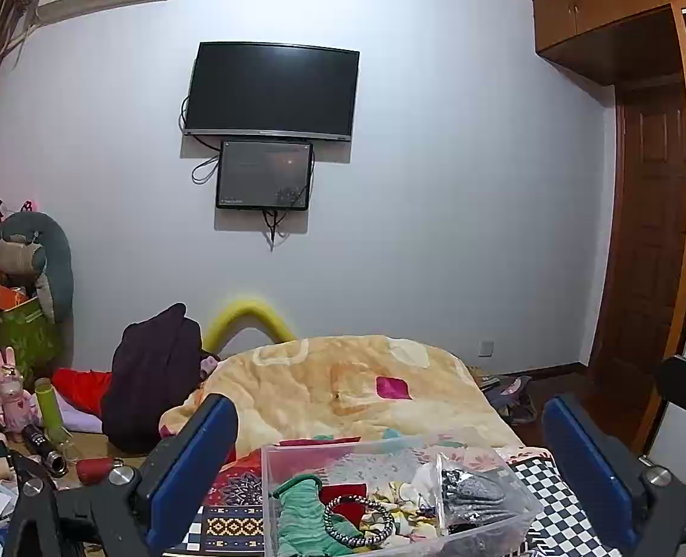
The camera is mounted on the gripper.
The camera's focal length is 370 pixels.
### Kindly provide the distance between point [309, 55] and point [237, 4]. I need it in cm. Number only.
49

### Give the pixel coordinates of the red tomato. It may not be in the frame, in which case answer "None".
None

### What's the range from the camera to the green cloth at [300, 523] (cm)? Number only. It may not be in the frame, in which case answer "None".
29

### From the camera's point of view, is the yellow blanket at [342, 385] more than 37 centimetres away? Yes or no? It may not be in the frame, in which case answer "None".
yes

